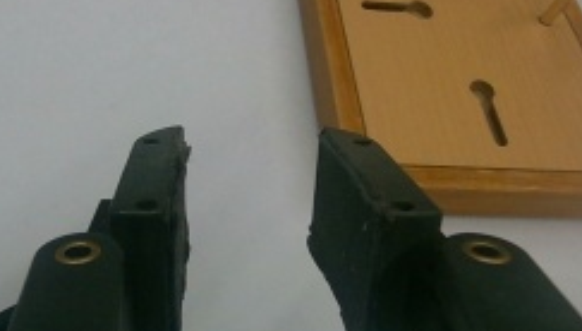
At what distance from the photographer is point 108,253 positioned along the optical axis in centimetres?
7.4

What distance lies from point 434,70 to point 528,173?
0.052 meters

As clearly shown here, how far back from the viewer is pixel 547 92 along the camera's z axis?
22.1cm

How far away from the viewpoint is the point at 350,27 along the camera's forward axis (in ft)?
0.711

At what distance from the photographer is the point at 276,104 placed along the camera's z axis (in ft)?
0.692

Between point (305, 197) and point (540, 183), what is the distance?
8.2 cm

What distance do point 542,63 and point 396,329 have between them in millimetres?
179

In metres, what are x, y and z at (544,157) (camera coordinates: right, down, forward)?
(0.090, -0.003, 0.201)

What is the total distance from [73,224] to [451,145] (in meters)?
0.134

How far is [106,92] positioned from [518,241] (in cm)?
16.4

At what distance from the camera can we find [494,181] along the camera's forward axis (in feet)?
0.629

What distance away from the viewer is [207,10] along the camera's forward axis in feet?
0.758

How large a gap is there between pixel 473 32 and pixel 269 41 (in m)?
0.085

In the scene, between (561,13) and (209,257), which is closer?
(209,257)

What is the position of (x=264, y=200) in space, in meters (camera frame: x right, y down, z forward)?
(-0.010, 0.013, 0.185)

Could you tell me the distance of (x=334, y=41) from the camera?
211mm

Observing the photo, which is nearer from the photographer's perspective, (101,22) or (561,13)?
(101,22)

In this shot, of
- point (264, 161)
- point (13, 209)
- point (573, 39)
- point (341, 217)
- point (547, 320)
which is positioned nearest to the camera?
point (547, 320)

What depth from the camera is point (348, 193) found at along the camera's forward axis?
0.309 ft

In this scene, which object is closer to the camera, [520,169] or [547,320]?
[547,320]

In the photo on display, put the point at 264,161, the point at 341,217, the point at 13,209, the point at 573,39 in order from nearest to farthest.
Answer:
the point at 341,217 < the point at 13,209 < the point at 264,161 < the point at 573,39

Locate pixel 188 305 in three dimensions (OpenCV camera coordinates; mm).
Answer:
(-32, 44, 157)

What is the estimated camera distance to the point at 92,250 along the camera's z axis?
0.074m
